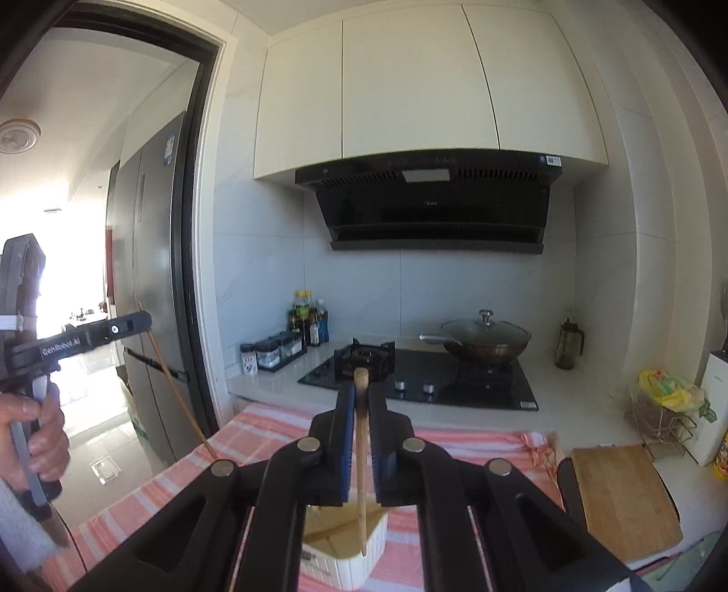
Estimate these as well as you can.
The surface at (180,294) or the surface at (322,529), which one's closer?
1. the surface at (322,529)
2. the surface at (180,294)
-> 1
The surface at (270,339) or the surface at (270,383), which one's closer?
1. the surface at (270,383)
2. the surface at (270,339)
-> 1
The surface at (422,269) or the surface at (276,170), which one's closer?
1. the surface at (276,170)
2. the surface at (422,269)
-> 1
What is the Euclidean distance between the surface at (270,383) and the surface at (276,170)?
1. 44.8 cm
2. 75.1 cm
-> 2
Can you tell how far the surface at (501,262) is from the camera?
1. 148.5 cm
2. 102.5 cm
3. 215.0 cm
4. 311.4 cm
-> 2
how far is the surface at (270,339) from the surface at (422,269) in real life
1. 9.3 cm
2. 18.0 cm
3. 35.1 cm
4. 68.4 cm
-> 4
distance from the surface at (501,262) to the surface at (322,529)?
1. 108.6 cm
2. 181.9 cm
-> 1
